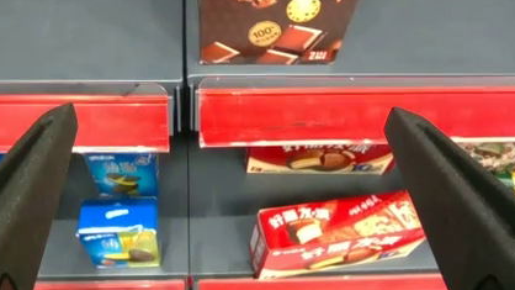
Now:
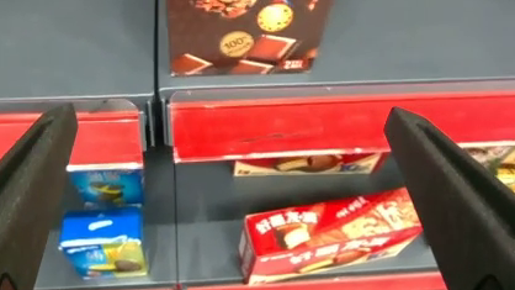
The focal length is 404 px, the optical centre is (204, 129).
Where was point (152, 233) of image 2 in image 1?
[165, 225]
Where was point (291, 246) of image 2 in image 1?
[303, 241]
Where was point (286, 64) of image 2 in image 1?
[311, 55]
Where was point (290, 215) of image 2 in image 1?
[303, 211]
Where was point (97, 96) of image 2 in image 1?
[129, 81]
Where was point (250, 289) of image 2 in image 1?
[261, 283]
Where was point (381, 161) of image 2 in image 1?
[393, 162]
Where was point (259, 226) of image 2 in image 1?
[272, 221]
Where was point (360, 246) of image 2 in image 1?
[371, 244]
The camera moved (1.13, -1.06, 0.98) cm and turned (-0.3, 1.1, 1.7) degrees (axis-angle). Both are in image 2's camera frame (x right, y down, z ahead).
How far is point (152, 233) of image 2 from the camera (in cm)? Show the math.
Same point in image 1: (165, 225)
Lens distortion: small
With the camera's turn undone = (165, 225) rotated by (0.3, -1.1, -1.7) degrees = (160, 224)
Disparity in y = 224 - 233 = -9 px, too small to triangulate
Depth: about 62.9 cm
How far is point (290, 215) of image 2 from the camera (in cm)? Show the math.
Same point in image 1: (303, 211)
Lens distortion: small
With the camera's turn undone = (303, 211) rotated by (0.3, -1.1, -1.7) degrees = (297, 206)
Disparity in y = 206 - 215 = -9 px, too small to triangulate
Depth: about 52.5 cm
